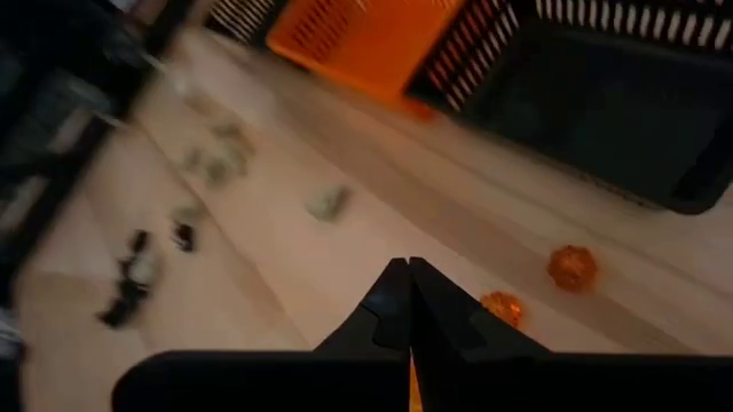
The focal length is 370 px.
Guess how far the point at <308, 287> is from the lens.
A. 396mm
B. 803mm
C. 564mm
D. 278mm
D
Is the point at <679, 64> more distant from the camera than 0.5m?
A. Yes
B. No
B
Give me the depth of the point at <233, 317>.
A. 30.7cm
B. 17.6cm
A
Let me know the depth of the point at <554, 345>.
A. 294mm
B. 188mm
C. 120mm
B
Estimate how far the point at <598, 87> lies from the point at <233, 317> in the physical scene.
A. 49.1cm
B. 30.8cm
B
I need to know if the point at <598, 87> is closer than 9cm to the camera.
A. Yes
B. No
B
